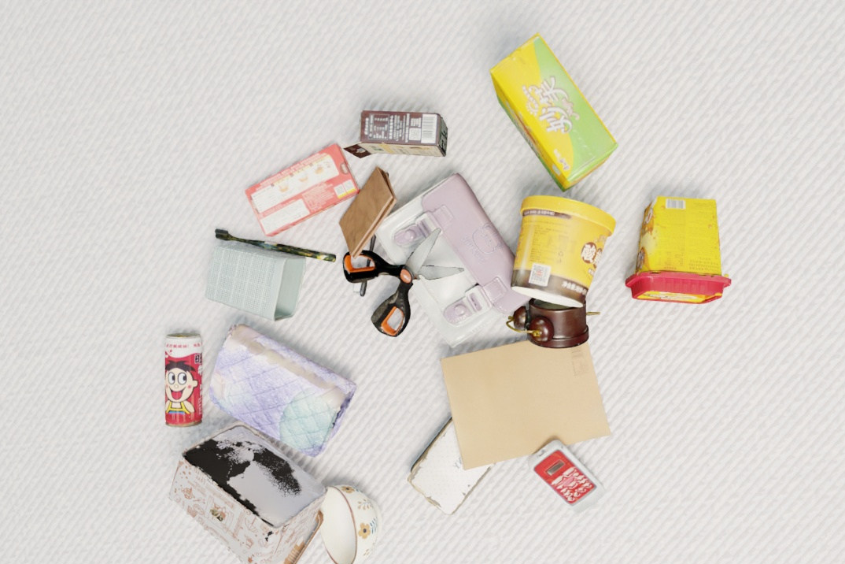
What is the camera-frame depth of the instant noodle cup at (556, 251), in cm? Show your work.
Edges: (572, 199), (546, 302)
Real size parallel to the image plane ≈ 13.3 cm
Size in the image = sqrt((572 - 546)^2 + (302 - 199)^2) = 106 px
Focal length ≈ 720 px
Depth = focal length * real size / size in the image = 720 * 13.3 / 106 = 90.3 cm
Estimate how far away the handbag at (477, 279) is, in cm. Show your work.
Edges: (412, 198), (491, 320)
Real size parallel to the image plane ≈ 19.7 cm
Size in the image = sqrt((491 - 412)^2 + (320 - 198)^2) = 145 px
Depth = focal length * real size / size in the image = 720 * 19.7 / 145 = 97.8 cm
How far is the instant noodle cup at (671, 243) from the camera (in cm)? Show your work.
Edges: (680, 197), (680, 303)
Real size parallel to the image plane ≈ 13.6 cm
Size in the image = 303 - 197 = 106 px
Depth = focal length * real size / size in the image = 720 * 13.6 / 106 = 92.4 cm
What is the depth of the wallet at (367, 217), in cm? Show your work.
Edges: (389, 180), (346, 243)
Real size parallel to the image plane ≈ 10.4 cm
Size in the image = sqrt((389 - 346)^2 + (243 - 180)^2) = 76 px
Depth = focal length * real size / size in the image = 720 * 10.4 / 76 = 98.5 cm
